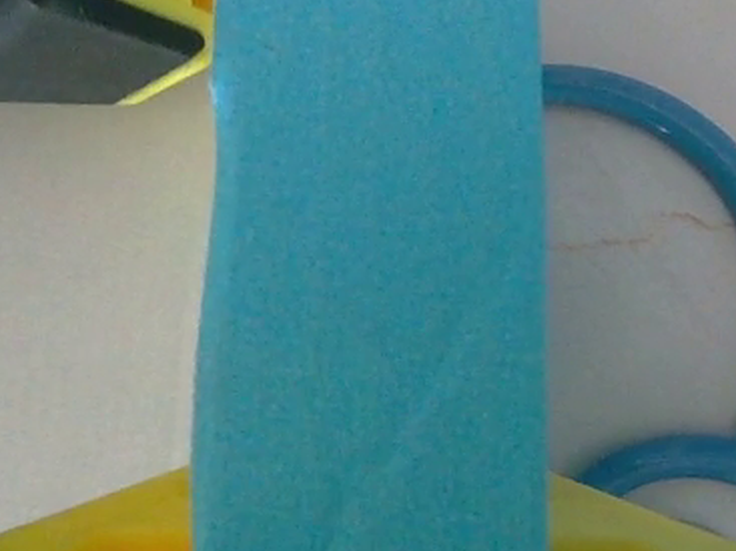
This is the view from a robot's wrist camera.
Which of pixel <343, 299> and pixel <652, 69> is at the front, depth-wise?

Pixel <343, 299>.

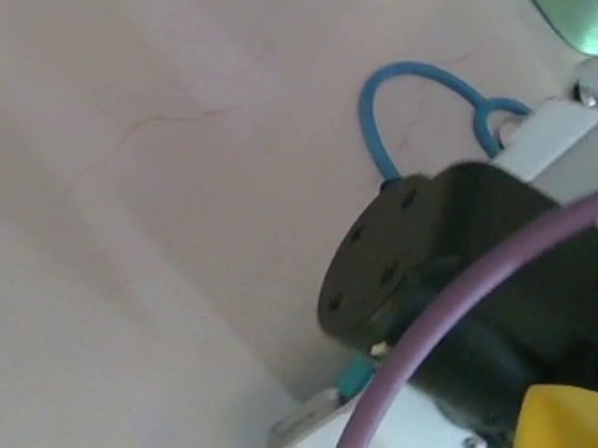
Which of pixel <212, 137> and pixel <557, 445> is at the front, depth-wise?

Pixel <557, 445>.

